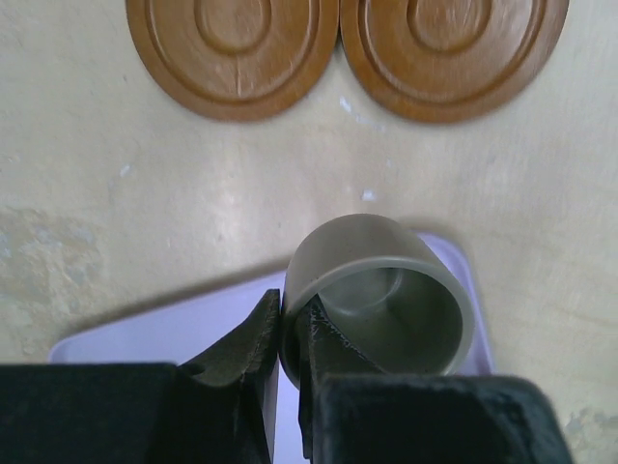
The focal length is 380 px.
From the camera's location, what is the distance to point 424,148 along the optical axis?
0.216 m

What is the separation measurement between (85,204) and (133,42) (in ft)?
0.353

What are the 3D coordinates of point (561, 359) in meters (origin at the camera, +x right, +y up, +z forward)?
(0.173, -0.086, 0.259)

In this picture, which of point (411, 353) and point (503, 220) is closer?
point (411, 353)

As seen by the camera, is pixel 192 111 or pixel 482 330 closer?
pixel 192 111

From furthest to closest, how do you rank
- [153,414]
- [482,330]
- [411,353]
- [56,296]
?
[56,296] → [482,330] → [411,353] → [153,414]

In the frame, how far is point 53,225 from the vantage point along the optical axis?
0.249 meters

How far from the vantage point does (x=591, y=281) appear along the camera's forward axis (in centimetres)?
23.8

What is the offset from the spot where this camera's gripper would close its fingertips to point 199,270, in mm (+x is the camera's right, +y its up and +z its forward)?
(-69, 1, 105)

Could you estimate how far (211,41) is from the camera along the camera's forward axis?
0.649ft

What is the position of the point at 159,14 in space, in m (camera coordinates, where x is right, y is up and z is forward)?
(-0.080, 0.114, 0.193)

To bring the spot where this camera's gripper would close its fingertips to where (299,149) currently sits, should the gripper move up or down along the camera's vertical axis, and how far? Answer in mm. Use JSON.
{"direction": "up", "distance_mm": 75}

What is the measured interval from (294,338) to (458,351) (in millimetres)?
57

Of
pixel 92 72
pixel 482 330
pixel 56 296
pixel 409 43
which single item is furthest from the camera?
pixel 56 296

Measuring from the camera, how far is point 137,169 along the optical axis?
231 millimetres

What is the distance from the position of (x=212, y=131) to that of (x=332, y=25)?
8.8 cm

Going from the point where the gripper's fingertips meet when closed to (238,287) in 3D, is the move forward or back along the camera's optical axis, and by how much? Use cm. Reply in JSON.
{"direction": "forward", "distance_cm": 9.9}

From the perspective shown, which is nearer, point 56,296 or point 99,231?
point 99,231

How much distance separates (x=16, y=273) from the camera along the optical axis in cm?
26.3

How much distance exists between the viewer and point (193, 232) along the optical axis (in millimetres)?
244

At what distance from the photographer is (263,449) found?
0.071 metres

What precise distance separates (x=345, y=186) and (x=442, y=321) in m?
0.110

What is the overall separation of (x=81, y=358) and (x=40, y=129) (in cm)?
16.8

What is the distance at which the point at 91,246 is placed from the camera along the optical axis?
0.828 feet

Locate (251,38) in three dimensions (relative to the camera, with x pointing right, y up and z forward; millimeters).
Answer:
(-33, 103, 196)

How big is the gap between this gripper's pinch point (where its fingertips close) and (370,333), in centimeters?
4.1

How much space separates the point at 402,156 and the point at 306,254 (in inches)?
4.23
